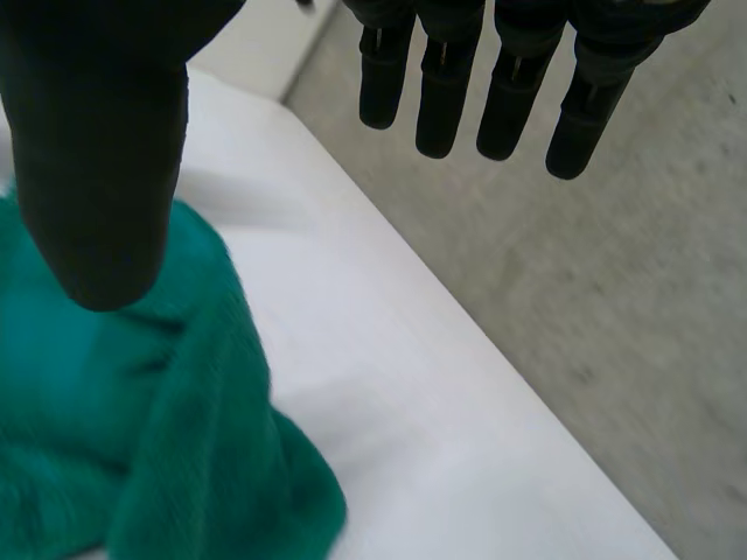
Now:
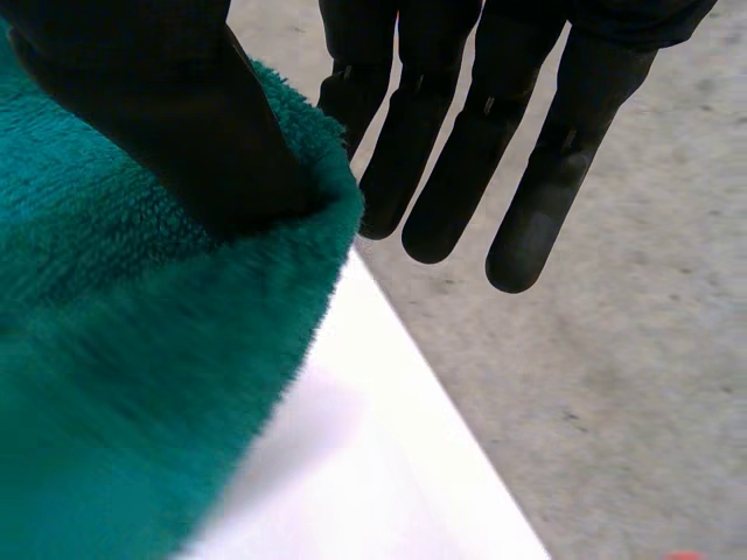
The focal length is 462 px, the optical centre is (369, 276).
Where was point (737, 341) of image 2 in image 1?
out of view
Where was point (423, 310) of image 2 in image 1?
[569, 399]
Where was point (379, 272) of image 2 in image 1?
[524, 367]
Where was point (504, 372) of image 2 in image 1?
[659, 453]
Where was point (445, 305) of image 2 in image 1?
[590, 394]
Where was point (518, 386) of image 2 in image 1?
[675, 466]
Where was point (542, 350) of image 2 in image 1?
[693, 432]
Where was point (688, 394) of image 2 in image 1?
out of view
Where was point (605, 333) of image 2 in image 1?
out of view
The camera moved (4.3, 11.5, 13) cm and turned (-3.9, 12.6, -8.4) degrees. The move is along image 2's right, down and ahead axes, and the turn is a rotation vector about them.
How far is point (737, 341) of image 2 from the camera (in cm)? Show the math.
Same point in image 1: out of view, so can't triangulate
Depth ≈ 43.9 cm
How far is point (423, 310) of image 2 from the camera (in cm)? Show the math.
Same point in image 1: (569, 399)
Lens distortion: small
Corrected for the turn = (569, 399) rotated by (3.9, -12.6, 8.4) degrees = (439, 378)
Disparity in y = 378 - 310 = 68 px
Pixels from centre = 378 - 276 = 102 px
Depth = (focal length × move down - pixels from centre × move ahead) / disparity = (462 × 11.5 - 102 × 13) / 68 = (5313 - 1326) / 68 = 3987 / 68 = 58.6 cm
